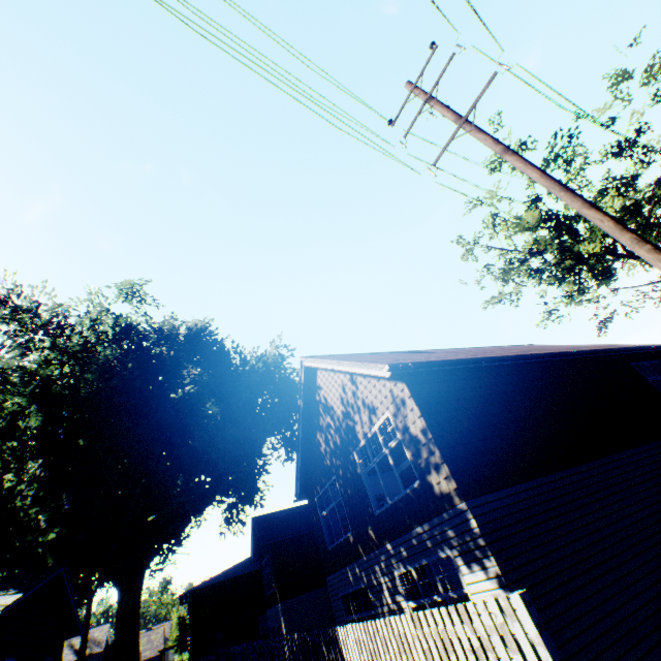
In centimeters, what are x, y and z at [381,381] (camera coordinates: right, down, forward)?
(152, 152, 985)

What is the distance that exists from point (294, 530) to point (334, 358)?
1734 centimetres

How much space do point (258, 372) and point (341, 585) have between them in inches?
771

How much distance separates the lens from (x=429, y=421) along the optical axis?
8211 millimetres

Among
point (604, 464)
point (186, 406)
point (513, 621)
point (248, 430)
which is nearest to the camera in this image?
point (513, 621)

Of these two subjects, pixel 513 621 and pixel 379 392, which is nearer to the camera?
pixel 513 621

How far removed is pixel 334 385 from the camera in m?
12.9

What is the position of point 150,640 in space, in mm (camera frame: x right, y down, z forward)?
(-36400, 62682, 66750)

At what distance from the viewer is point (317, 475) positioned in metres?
14.6

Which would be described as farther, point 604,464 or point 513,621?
point 604,464

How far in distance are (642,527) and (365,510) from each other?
7137 millimetres

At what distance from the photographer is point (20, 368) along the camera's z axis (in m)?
23.2

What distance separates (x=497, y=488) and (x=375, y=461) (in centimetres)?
371

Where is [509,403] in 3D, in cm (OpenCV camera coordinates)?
(519, 211, 957)

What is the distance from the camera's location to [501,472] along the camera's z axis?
784 cm

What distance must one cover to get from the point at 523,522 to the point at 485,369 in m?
4.37

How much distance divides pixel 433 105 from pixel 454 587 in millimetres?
35747

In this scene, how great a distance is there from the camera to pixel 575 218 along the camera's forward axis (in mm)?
22234

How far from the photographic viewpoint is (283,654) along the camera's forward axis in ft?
36.6

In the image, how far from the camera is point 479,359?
9.82 metres

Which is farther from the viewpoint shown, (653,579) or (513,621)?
(653,579)

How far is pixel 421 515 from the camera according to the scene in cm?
830

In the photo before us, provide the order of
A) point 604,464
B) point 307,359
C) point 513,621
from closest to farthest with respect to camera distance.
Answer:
point 513,621 → point 604,464 → point 307,359
